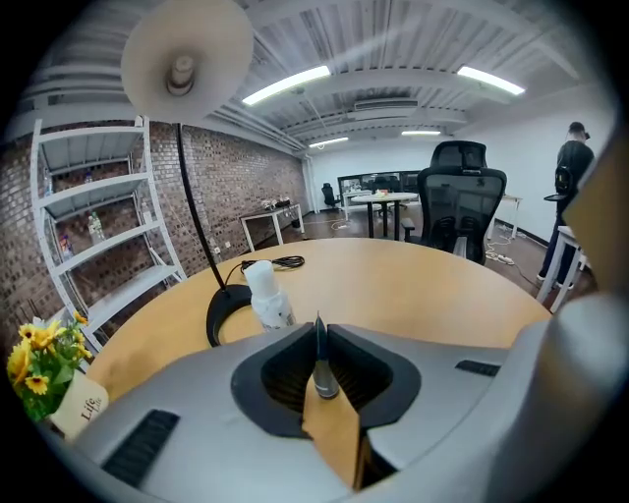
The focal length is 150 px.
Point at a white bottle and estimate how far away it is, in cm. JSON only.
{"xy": [263, 294], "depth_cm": 13.6}
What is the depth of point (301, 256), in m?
0.459
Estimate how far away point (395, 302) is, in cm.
24.6
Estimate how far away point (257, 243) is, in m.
3.078
